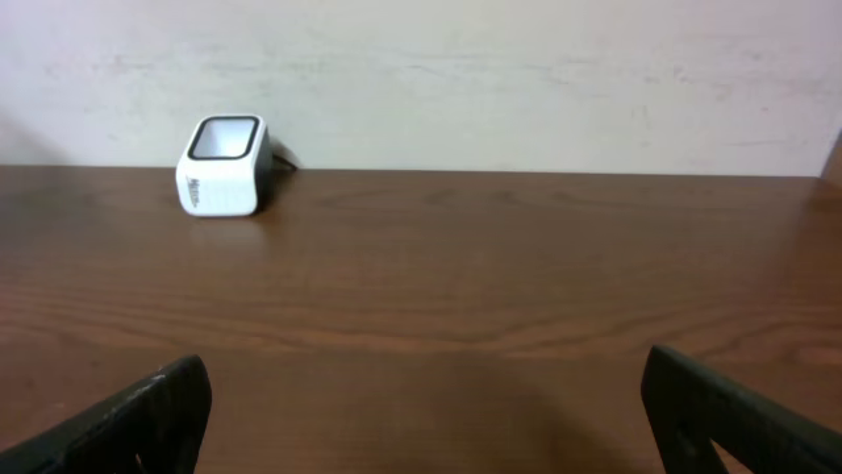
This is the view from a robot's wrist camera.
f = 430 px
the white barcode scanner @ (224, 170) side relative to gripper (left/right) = Left
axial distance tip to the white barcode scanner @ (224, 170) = 15.0 inches
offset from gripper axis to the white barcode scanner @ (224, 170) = Left by 8.4 inches, then down by 2.3 inches
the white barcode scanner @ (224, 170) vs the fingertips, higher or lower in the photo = Higher
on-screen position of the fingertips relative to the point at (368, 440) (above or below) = Above
